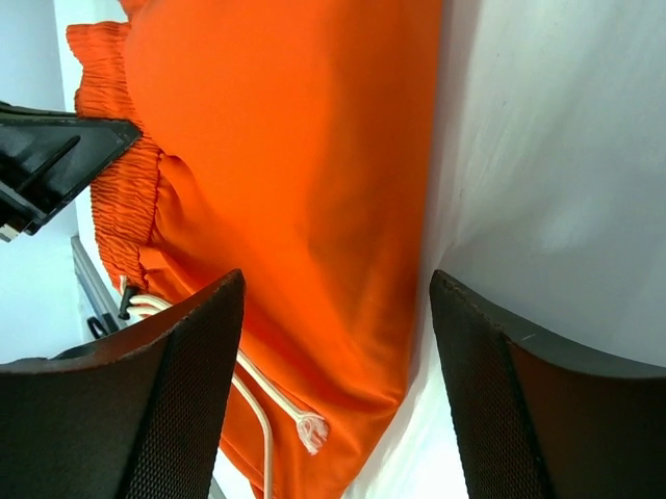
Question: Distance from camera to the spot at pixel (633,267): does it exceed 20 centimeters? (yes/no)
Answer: No

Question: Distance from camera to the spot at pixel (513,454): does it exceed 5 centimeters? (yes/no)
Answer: Yes

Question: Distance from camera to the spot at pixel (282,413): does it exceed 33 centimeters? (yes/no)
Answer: No

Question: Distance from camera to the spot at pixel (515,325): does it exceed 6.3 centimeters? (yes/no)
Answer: Yes

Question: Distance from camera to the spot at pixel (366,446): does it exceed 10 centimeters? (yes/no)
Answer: Yes

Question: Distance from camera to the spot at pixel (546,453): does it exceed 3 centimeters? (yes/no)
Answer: Yes

